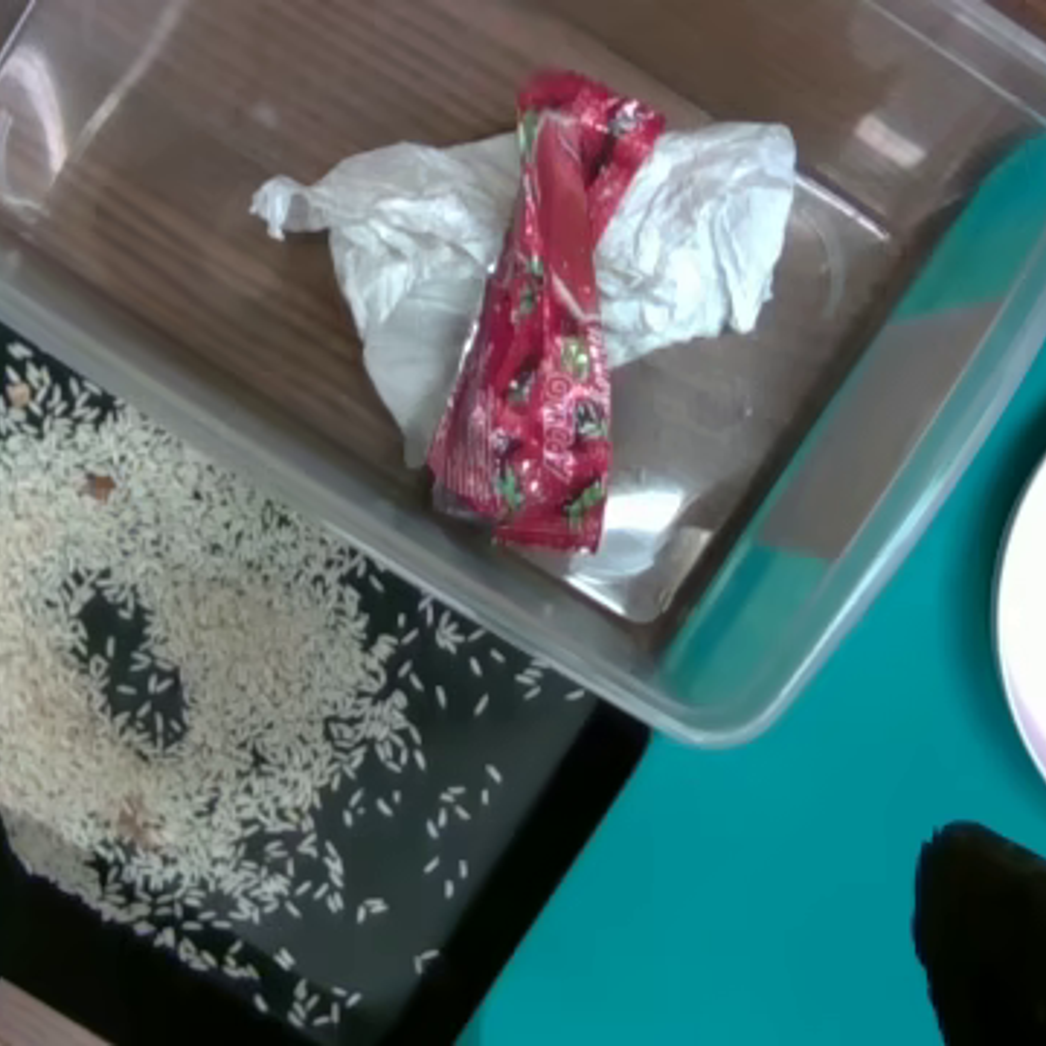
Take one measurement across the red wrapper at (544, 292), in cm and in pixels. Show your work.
True size ≈ 13.2 cm
Opposite edges: (507, 543), (577, 77)
Apparent size = √((577 - 507)² + (543 - 77)²) = 471 px
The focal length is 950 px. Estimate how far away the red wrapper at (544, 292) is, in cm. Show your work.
Depth = focal length × true size / apparent size = 950 × 13.2 / 471 = 26.6 cm
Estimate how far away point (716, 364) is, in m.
0.316
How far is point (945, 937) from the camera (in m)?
0.091
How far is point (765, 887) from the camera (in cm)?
32.4
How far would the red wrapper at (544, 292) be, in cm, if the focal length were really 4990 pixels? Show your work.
Depth = focal length × true size / apparent size = 4990 × 13.2 / 471 = 139.8 cm
